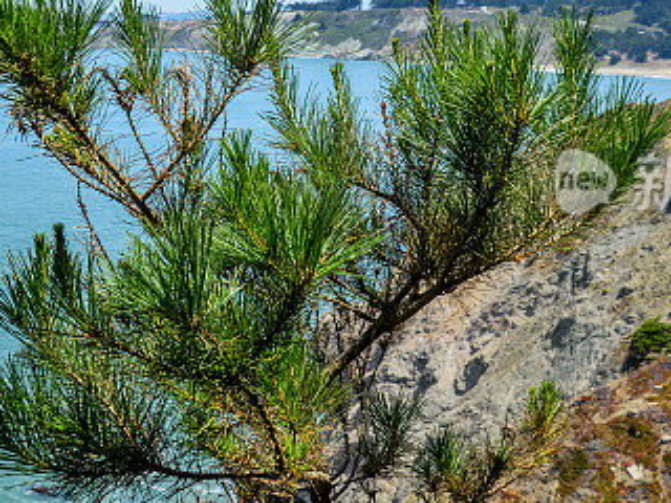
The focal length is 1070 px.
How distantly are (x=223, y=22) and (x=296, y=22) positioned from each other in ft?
1.70

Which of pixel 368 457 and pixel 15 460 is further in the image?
pixel 368 457

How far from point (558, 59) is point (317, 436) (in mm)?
2796

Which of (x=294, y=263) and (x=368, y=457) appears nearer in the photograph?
(x=294, y=263)

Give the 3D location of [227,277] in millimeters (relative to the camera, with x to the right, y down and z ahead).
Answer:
(-627, 151, 6197)

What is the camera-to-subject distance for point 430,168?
7.16 meters

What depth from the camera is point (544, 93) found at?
6.75m

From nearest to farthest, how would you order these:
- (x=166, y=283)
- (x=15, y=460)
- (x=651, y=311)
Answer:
(x=166, y=283), (x=15, y=460), (x=651, y=311)

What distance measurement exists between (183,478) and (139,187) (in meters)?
1.93

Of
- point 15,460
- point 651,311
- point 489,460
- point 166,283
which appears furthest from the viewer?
point 651,311

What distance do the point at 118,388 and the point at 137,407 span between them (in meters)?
0.16

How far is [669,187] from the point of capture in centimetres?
4119

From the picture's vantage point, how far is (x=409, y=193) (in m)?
7.31

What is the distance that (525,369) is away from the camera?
114 ft

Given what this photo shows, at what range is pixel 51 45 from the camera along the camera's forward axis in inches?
245

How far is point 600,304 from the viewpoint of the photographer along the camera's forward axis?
3575cm

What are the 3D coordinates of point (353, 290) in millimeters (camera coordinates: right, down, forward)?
(104, 249, 7158)

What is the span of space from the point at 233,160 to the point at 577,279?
3450 cm

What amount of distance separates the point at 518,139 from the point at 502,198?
1.50 ft

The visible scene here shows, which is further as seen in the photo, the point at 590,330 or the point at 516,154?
the point at 590,330

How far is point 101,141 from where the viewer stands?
22.7 ft

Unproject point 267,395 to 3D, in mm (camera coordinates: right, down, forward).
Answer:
(-377, 773, 5868)

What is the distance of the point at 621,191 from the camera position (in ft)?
23.0
